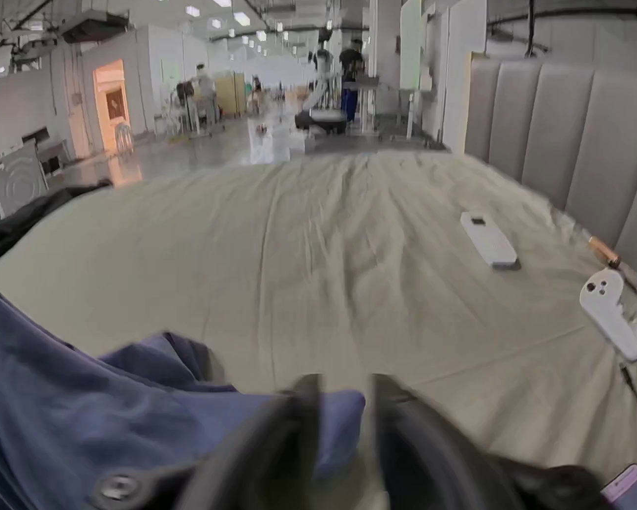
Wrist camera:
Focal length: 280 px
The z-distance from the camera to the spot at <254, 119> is 220 in.
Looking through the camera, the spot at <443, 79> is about 103 in away.
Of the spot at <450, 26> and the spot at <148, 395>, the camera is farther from the spot at <450, 26>.
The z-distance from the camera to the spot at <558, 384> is 7 in.
